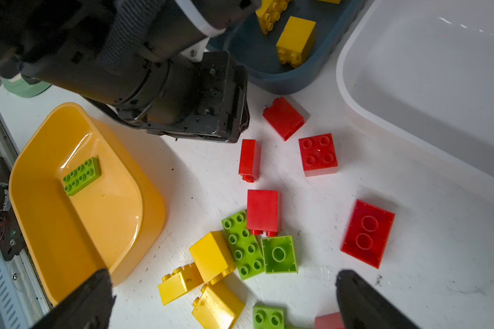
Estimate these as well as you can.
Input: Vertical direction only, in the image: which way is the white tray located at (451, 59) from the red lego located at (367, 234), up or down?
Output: Up
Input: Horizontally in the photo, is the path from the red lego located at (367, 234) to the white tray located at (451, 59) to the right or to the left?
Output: Right
